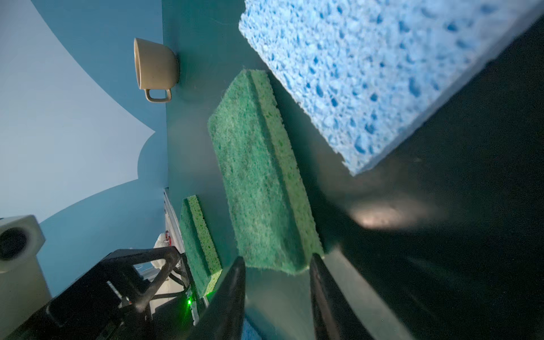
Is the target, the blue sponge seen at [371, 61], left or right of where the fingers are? right
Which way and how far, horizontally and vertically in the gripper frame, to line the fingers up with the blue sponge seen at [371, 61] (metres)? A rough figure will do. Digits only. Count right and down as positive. (0.03, -0.09)
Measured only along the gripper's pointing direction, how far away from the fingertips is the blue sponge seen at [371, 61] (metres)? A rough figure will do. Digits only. 0.01
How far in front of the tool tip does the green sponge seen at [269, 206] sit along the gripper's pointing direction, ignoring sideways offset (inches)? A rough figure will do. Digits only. 1
